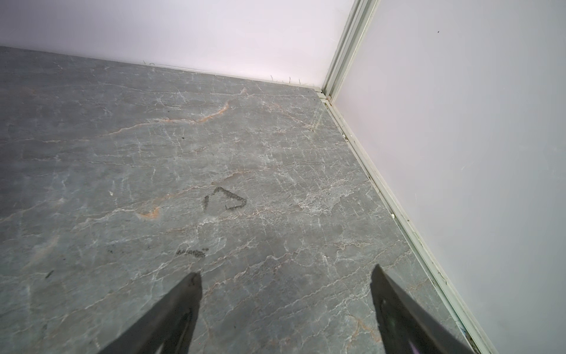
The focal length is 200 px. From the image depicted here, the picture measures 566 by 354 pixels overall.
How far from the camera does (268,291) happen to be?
18.9 centimetres

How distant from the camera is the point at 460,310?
9.69 inches

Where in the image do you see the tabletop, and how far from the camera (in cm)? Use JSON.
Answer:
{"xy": [91, 152], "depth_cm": 23.3}

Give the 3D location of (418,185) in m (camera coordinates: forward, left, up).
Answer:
(0.346, -0.230, -0.025)

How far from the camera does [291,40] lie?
45.8cm

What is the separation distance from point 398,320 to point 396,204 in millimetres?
355

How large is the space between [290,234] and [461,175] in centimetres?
26.2

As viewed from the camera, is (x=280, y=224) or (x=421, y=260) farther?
(x=421, y=260)

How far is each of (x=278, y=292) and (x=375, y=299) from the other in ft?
0.41

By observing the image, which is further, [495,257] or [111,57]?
[111,57]

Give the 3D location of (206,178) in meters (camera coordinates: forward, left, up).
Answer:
(0.251, 0.100, -0.010)

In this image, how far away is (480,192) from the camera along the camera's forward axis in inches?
10.50

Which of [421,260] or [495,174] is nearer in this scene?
[495,174]

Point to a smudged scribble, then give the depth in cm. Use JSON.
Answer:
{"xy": [192, 252], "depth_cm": 19.4}

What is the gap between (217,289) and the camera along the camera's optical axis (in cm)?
18.0

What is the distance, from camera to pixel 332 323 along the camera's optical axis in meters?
0.19

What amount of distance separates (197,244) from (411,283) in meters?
0.25

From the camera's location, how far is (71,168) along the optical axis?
21.5cm

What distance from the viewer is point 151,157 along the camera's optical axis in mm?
250
